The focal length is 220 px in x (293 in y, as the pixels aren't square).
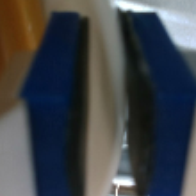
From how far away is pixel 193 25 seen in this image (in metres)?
0.212

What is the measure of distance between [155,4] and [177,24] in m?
0.026

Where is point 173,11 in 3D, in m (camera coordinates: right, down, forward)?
(0.070, -0.060, 0.207)

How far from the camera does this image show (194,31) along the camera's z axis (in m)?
0.214

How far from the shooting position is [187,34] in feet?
0.701

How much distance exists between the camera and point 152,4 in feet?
0.667

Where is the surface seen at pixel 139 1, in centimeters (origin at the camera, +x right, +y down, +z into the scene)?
(3.8, -6.6, 20.2)

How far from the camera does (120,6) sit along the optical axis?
202mm

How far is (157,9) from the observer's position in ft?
0.672

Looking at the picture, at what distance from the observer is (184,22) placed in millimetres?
210

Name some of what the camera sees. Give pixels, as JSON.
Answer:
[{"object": "bowl", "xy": [116, 75]}]

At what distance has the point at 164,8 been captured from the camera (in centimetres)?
20.5
